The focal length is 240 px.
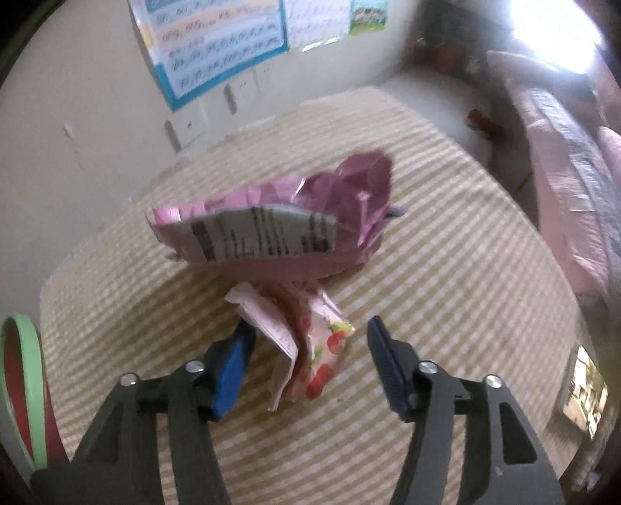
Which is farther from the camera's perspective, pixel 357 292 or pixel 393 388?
pixel 357 292

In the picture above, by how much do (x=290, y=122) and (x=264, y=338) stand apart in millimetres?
194

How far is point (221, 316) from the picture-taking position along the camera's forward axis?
0.130 meters

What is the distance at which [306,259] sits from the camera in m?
0.087

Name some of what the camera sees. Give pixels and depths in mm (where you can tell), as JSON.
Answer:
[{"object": "poster", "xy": [217, 47]}, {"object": "strawberry-printed wrapper", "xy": [322, 357], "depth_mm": 93}, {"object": "crumpled pink foil bag", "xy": [272, 222], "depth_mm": 76}, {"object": "beige striped cloth", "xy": [466, 253], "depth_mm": 140}, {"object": "pink sofa", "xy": [563, 175]}]

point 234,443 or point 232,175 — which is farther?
point 232,175

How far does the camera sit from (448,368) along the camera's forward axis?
0.363ft

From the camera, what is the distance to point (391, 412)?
4.10 inches

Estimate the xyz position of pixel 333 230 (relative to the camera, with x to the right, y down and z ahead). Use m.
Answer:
(0.007, -0.010, 0.075)

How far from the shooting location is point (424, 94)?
106.9 cm

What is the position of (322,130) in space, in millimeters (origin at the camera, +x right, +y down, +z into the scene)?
(10, -120, 195)

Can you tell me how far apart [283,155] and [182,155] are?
417 mm

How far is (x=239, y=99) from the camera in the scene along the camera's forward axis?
0.487 metres

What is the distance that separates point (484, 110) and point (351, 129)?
1.669 meters

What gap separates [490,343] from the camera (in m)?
0.113

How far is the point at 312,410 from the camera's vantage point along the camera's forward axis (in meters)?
0.108

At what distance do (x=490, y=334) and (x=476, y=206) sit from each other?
0.332 feet
